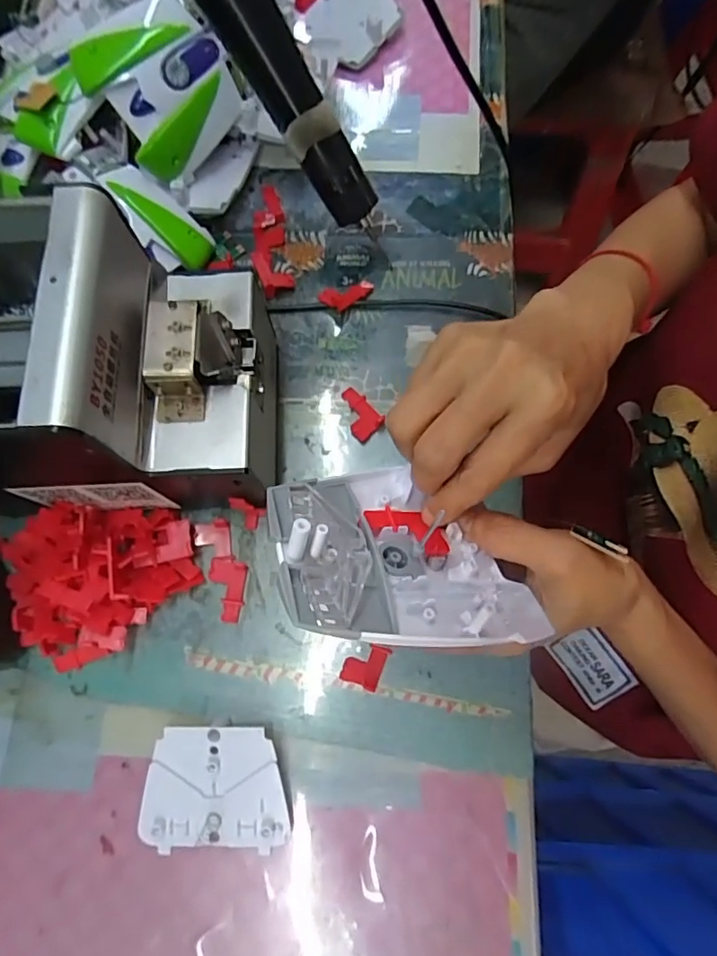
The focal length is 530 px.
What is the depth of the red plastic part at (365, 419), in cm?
36.2
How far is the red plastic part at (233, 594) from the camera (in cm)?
33.3
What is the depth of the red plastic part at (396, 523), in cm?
24.0
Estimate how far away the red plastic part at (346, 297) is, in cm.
39.2
